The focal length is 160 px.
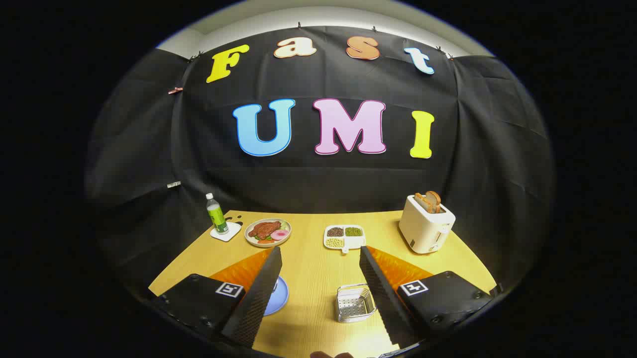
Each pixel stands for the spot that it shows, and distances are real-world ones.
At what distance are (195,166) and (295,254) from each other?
878mm

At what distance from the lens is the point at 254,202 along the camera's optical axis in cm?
88.6

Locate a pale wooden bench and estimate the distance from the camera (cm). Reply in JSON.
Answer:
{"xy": [313, 278], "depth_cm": 41.1}

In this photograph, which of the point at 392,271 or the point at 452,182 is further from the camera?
the point at 452,182

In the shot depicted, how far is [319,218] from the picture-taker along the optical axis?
809 mm

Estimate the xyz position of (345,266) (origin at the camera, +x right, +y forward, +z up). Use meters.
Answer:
(0.072, 0.455, -0.295)

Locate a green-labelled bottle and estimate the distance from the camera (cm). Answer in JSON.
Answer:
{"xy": [216, 214], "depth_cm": 59.9}

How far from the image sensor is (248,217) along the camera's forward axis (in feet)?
2.702

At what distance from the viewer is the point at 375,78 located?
641 millimetres

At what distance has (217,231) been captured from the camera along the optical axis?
2.086 ft

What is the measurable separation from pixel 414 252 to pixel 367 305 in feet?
0.962

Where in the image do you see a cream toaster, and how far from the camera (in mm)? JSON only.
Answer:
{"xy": [426, 226], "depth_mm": 416}

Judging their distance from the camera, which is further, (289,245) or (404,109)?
(404,109)

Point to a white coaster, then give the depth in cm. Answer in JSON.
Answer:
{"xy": [227, 236], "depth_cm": 61.3}

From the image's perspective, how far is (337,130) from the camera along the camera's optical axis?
748mm

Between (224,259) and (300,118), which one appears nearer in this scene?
(224,259)

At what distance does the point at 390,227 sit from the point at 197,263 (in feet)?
2.723

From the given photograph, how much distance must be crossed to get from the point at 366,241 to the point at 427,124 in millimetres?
789

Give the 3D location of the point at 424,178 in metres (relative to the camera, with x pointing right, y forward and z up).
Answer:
(0.604, 0.834, 0.048)

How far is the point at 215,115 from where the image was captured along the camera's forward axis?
70.2cm

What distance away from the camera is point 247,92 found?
0.664 m

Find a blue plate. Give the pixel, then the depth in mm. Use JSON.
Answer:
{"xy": [278, 296], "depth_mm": 332}

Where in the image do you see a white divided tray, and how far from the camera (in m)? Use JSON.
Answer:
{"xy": [344, 236], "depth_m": 0.602}
